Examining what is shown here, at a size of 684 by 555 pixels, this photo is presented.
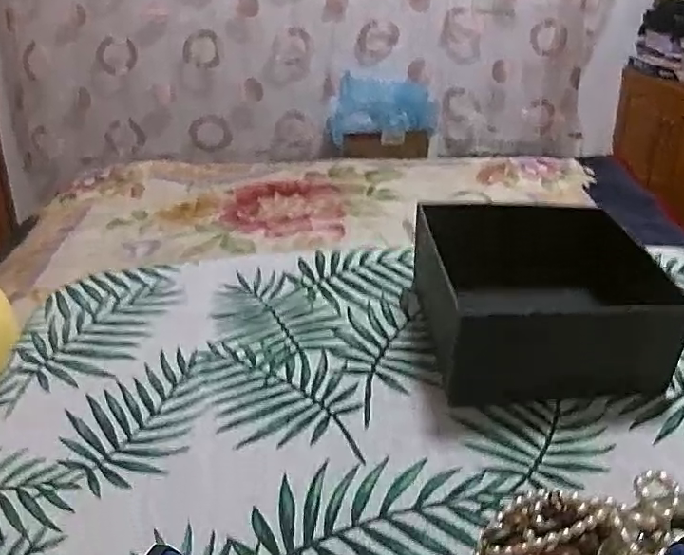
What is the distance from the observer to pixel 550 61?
6.756 feet

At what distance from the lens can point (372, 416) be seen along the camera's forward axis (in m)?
0.28

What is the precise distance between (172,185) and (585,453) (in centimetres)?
127.1

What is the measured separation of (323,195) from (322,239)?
8.79 inches

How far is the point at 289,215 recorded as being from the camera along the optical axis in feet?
4.00

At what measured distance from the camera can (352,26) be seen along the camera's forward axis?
2016mm

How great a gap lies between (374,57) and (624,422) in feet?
6.67

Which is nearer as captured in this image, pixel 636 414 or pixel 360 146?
pixel 636 414

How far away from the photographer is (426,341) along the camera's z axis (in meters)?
0.33

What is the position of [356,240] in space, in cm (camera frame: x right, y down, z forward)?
(2.7, -7.1, 111.5)

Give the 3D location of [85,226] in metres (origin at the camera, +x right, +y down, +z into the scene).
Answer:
(-0.537, -0.124, 1.141)

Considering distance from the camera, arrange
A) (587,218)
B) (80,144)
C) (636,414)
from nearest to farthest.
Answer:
(636,414) → (587,218) → (80,144)

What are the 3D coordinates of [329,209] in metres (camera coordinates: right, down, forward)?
(-0.029, -0.146, 1.243)

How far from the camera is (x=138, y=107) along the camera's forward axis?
204.0 cm

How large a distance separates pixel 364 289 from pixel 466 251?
71 millimetres

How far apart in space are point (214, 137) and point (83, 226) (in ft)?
3.53

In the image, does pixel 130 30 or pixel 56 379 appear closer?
pixel 56 379

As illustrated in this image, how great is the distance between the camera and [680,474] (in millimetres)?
231

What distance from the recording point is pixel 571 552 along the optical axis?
178 millimetres

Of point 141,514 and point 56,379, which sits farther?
point 56,379

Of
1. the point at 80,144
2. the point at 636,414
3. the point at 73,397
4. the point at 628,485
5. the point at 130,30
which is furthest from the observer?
the point at 80,144

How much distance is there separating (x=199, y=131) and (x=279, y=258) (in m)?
1.85

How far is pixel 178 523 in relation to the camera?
0.23 metres
